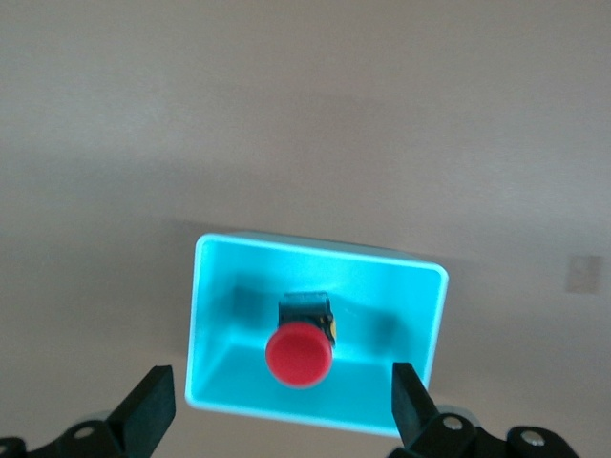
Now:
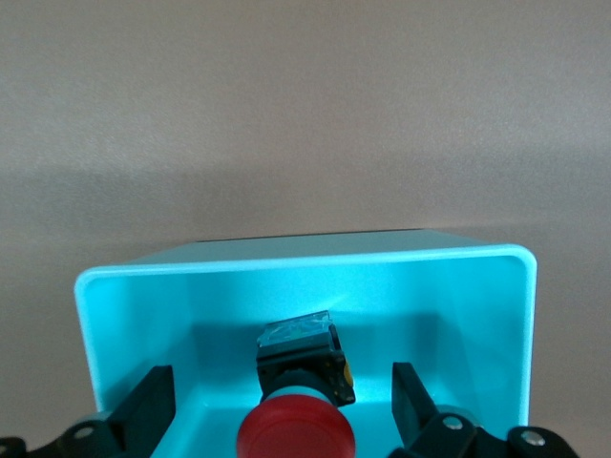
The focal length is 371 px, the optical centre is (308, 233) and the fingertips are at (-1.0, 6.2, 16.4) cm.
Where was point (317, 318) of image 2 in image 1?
[319, 294]
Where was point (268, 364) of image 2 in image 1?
[286, 314]
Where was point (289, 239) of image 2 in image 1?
[312, 240]
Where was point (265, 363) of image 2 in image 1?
[284, 313]
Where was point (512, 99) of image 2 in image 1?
[468, 179]
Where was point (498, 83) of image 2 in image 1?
[460, 167]
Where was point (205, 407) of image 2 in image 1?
[231, 343]
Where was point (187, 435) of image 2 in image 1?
[220, 356]
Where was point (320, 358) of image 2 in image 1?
[318, 315]
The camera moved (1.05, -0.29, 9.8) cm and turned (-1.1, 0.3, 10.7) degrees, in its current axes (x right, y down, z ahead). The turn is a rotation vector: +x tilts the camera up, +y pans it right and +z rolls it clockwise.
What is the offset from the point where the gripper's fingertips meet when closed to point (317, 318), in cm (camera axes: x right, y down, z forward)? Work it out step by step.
In image 1: (319, 294)
Lens distortion: small
Corrected for the turn = (319, 294) rotated by (1.1, -0.3, -10.7) degrees = (327, 284)
Shift in y = 284 - 318 = -34 px
Pixels from centre = 284 - 233 = 51 px
Depth = (focal length * move down - pixels from centre * move ahead) / shift = (371 * (-0.29) - 51 * 9.8) / (-34) = (-107.59 - 499.8) / (-34) = -607.39 / (-34) = 17.9 cm
Right of the camera = (x - centre x) * depth / focal length = (317 - 308) * 17.9 / 371 = 0.4 cm
Down from the camera = (y - centre y) * depth / focal length = (318 - 233) * 17.9 / 371 = 4.1 cm
Offset = (right, down, depth) - fingertips = (0.4, 4.1, 17.9) - (-1.0, 6.2, 16.4) = (1.4, -2.1, 1.5) cm
Between the fingers? no
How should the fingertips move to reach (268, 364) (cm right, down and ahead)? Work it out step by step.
In image 1: (286, 314)
Lens distortion: small
Corrected for the turn = (286, 314) rotated by (1.1, -0.3, -10.7) degrees = (299, 309)
Shift in y = 309 - 364 = -55 px
Pixels from centre = 309 - 233 = 76 px
Depth = (focal length * move down - pixels from centre * move ahead) / shift = (371 * (-0.29) - 76 * 9.8) / (-55) = (-107.59 - 744.8) / (-55) = -852.39 / (-55) = 15.5 cm
Right of the camera = (x - centre x) * depth / focal length = (268 - 308) * 15.5 / 371 = -1.7 cm
Down from the camera = (y - centre y) * depth / focal length = (364 - 233) * 15.5 / 371 = 5.5 cm
Offset = (right, down, depth) - fingertips = (-1.7, 5.5, 15.5) - (-1.0, 6.2, 16.4) = (-0.7, -0.7, -0.9) cm
Between the fingers? yes
